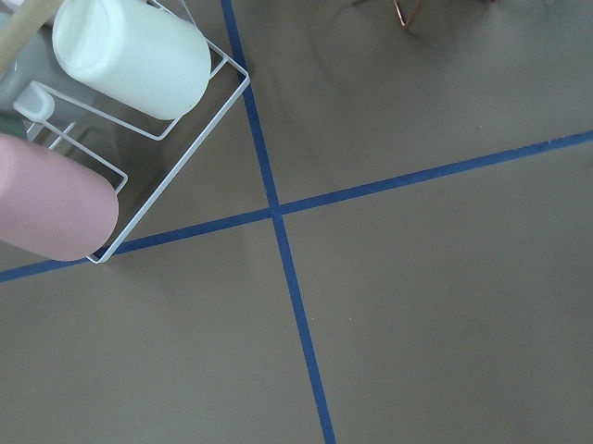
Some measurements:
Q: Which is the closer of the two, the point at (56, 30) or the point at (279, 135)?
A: The point at (56, 30).
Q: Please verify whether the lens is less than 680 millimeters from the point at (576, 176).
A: Yes.
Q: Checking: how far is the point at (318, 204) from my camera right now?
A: Roughly 412 millimeters.
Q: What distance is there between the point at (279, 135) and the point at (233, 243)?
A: Roughly 113 millimeters.
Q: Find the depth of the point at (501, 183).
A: Roughly 408 millimeters.
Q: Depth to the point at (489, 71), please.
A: Roughly 411 millimeters.
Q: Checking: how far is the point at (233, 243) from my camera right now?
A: Roughly 412 millimeters.
